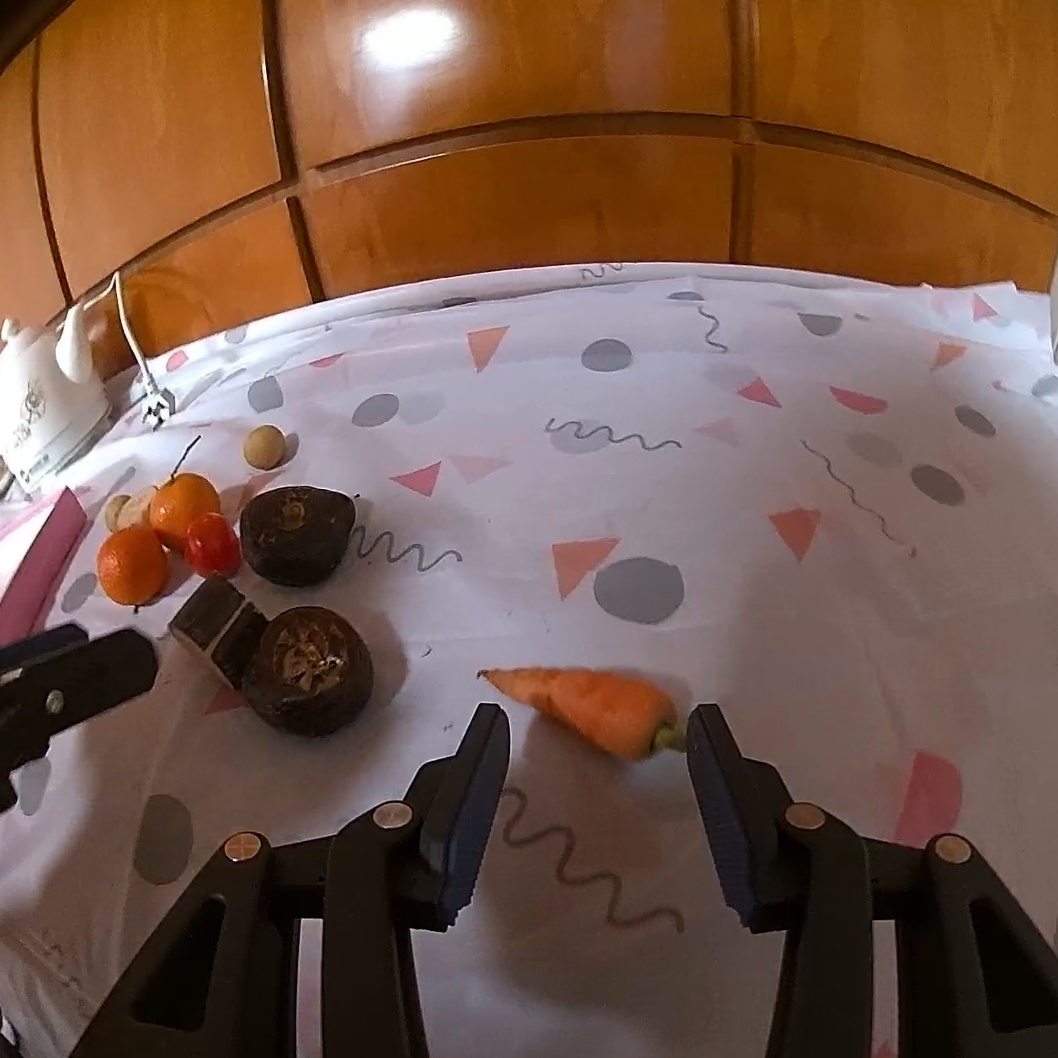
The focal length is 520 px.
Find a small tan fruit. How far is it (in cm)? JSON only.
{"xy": [263, 448], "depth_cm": 23.8}
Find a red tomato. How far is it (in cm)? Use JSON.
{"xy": [212, 543], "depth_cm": 17.7}
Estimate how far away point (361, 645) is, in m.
0.146
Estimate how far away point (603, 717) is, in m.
0.127
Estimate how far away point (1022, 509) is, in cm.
19.6
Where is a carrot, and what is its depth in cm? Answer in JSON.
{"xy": [629, 718], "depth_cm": 12.4}
